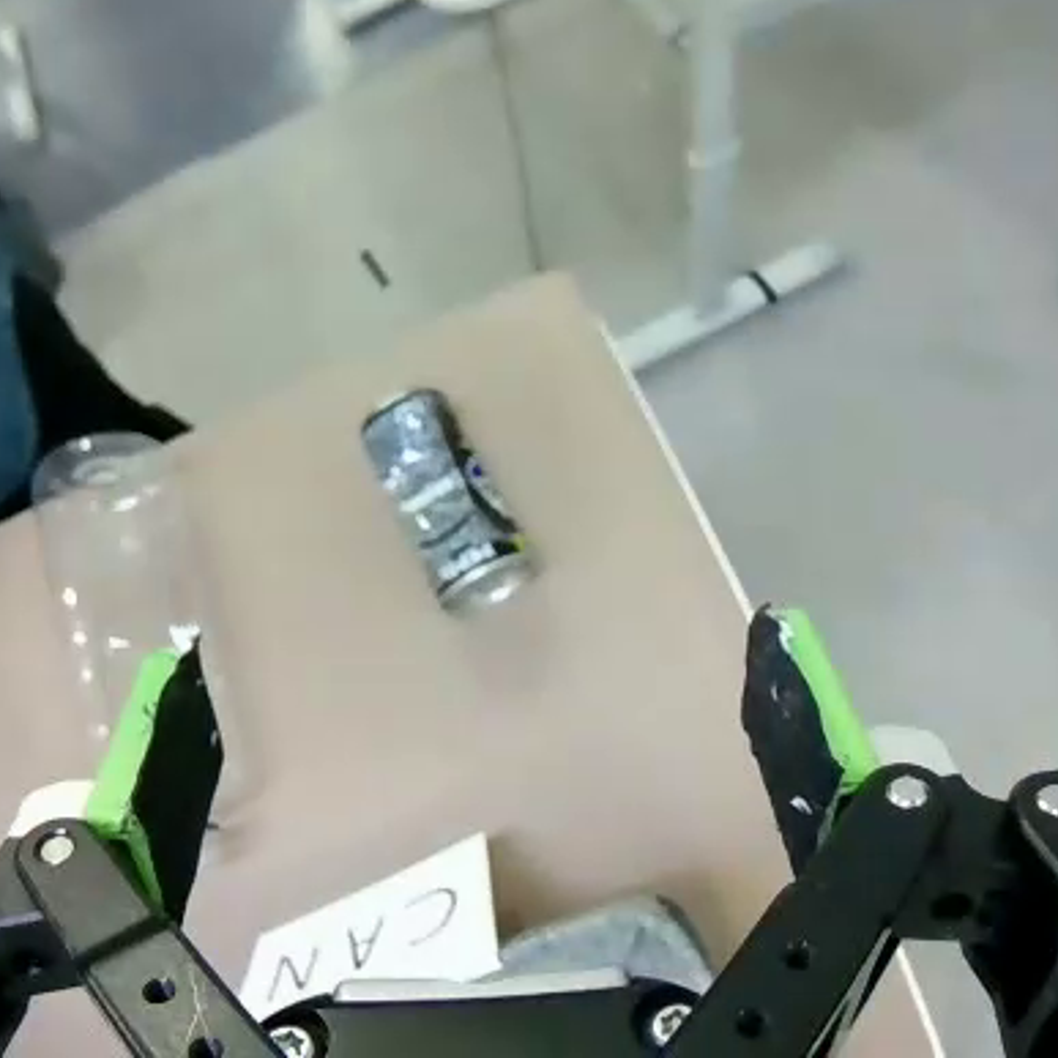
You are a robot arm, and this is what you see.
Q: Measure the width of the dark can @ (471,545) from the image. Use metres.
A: 0.048
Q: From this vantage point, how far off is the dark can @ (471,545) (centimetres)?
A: 47.5
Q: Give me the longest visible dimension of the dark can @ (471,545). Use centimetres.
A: 11.6
